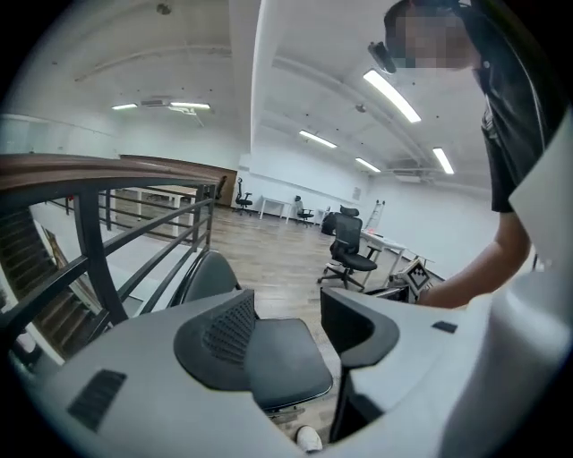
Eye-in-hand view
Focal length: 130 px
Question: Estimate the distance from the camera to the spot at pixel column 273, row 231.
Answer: Approximately 11.8 feet.

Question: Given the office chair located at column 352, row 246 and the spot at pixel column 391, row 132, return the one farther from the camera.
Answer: It would be the spot at pixel column 391, row 132.

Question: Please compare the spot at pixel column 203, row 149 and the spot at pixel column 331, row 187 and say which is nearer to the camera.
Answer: The spot at pixel column 203, row 149 is in front.

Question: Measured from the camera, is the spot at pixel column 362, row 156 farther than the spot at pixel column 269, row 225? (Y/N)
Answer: Y

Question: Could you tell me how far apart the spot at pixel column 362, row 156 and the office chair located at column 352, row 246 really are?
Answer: 14.9 feet or so.

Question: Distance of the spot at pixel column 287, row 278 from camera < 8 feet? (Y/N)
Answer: Y

